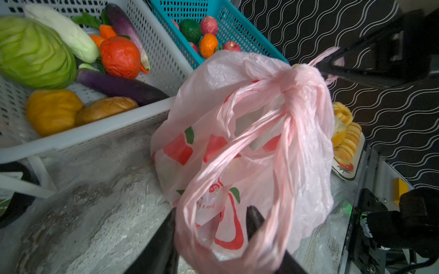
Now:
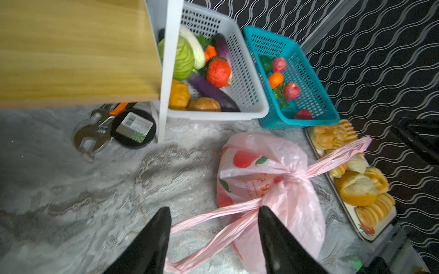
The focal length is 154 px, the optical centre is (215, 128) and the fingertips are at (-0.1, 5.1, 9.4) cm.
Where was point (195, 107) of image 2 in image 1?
[83, 119]
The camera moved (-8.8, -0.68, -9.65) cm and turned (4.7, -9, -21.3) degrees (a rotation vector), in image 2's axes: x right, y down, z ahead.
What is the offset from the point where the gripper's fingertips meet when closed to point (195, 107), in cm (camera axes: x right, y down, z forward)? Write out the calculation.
In image 1: (83, 119)
Lens distortion: small
Without the rotation = (83, 119) rotated by (-4.7, 9, 21.3) degrees = (129, 94)
Parallax in x = 129 - 195 = -66 px
Pixels from centre = 129 - 215 = -86 px
Depth = (focal length × move right - pixels from centre × move ahead) / parallax = (154 × (-8.8) - (-86) × (-9.65)) / (-66) = (-1355.2 - 829.9) / (-66) = -2185.1 / (-66) = 33.1 cm
Right of the camera ≈ -4.4 cm
Down from the camera ≈ -4.3 cm
From the fingertips = (right, down, depth) - fingertips = (-4.4, -4.3, 33.1) - (-0.1, 5.1, 9.4) = (-4.3, -9.4, 23.7) cm
If I closed now, would that point be between the fingertips? no
